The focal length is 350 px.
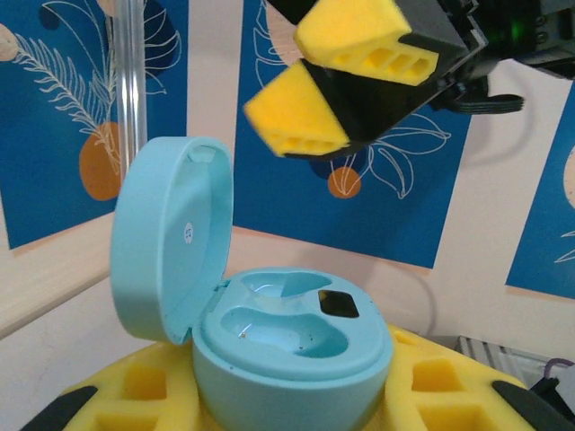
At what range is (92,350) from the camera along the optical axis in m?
0.545

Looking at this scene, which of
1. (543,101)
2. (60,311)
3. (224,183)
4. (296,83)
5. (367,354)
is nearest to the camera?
(367,354)

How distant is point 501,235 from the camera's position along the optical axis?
60.6 centimetres

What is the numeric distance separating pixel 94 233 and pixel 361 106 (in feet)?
2.256

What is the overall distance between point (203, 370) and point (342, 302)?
0.109ft

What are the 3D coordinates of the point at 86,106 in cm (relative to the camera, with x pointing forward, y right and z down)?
(65.1, -37.4, -20.2)

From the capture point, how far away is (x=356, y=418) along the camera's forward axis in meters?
0.061

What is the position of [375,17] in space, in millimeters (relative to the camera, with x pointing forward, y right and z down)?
(126, 32, -71)

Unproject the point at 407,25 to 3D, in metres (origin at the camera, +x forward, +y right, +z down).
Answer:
(0.126, 0.043, -0.068)

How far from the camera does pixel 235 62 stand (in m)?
0.663

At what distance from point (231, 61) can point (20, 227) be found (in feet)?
1.519

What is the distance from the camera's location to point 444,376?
0.229ft

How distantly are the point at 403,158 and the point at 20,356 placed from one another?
0.684 m

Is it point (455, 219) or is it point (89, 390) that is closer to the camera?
point (89, 390)

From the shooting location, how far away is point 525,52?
0.746ft

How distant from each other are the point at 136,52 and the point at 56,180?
296mm

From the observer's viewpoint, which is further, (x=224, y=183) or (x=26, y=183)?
(x=26, y=183)

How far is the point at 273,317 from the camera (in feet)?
0.227

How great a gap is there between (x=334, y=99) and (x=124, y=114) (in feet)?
2.125

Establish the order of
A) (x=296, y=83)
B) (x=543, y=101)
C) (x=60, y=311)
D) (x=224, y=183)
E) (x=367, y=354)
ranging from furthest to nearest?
(x=60, y=311) → (x=543, y=101) → (x=296, y=83) → (x=224, y=183) → (x=367, y=354)

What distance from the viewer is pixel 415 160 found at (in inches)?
24.19

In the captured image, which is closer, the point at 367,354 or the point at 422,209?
the point at 367,354

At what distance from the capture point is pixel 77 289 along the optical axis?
0.706 meters
